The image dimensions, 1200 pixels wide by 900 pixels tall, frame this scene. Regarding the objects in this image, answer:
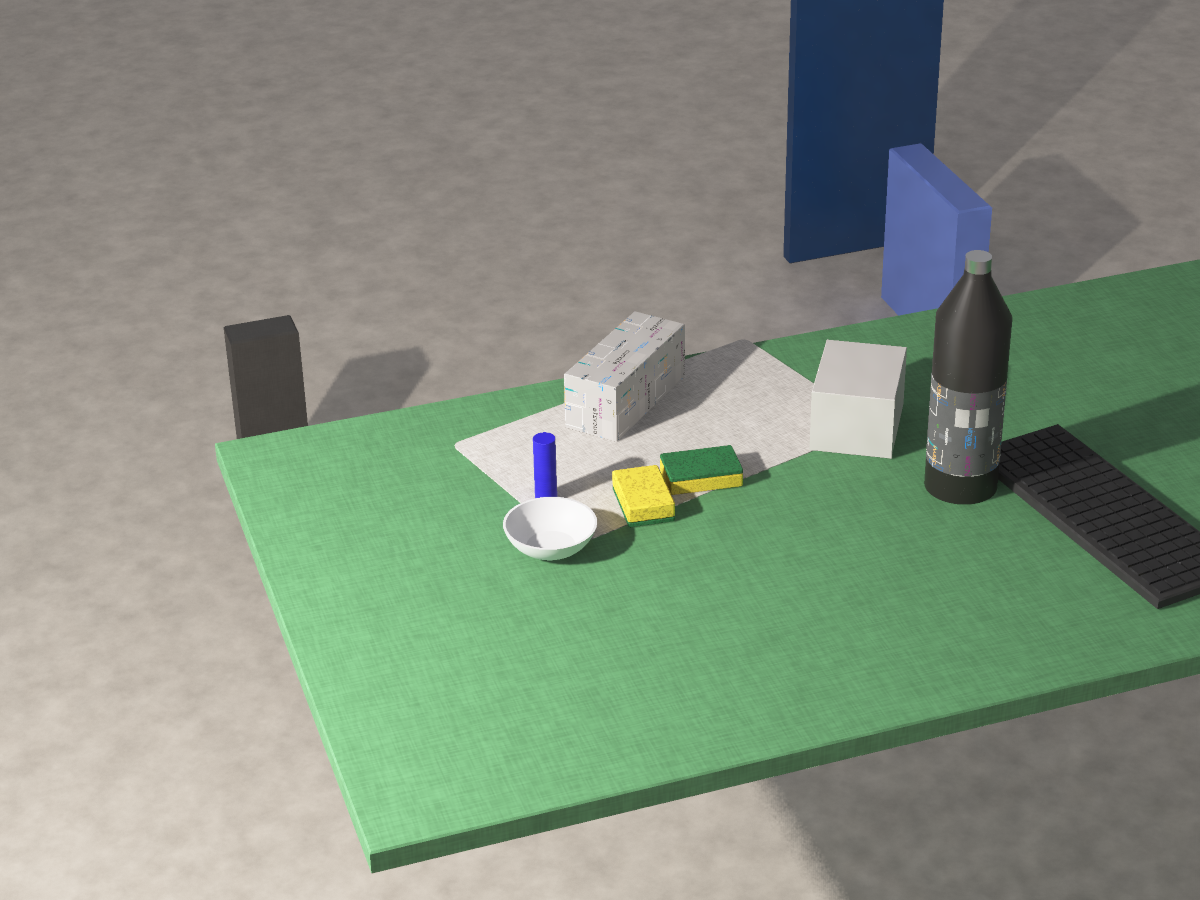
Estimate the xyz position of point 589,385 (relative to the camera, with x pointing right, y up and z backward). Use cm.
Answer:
(-1.3, 8.0, -286.0)

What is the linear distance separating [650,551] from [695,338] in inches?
88.87

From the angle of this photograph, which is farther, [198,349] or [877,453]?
[198,349]

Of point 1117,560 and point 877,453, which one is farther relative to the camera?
point 877,453

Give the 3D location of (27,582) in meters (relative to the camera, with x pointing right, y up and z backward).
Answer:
(-1.041, -0.241, -4.189)

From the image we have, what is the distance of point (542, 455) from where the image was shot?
2.728m

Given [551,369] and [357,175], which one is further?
[357,175]

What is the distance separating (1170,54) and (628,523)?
392.3cm

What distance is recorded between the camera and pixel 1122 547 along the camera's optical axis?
264.7 centimetres

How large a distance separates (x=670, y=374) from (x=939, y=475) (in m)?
0.408

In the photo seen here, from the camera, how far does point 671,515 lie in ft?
8.942

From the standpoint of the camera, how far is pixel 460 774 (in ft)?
7.714

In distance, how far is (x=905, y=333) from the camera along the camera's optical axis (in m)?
3.106

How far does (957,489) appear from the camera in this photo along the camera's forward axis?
274.3 cm

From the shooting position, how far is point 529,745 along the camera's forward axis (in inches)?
94.03

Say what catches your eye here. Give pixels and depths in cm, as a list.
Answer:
- box (858, 399): 280.5 cm

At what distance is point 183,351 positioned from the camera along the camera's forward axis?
489.6 cm

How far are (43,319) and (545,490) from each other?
2.567 m
